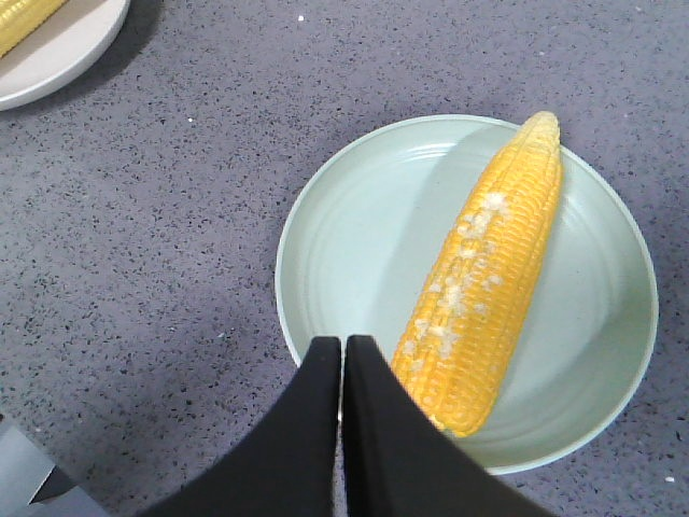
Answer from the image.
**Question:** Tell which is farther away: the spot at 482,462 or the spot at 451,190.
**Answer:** The spot at 451,190

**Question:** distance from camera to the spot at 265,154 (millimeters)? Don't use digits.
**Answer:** Three hundred forty-three millimetres

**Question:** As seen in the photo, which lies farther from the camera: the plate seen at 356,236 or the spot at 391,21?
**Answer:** The spot at 391,21

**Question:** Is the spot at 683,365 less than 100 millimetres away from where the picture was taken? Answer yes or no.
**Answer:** No

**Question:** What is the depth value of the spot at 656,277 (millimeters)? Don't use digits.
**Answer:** Three hundred one millimetres

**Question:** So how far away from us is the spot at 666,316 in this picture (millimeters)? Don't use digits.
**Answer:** Two hundred ninety-three millimetres

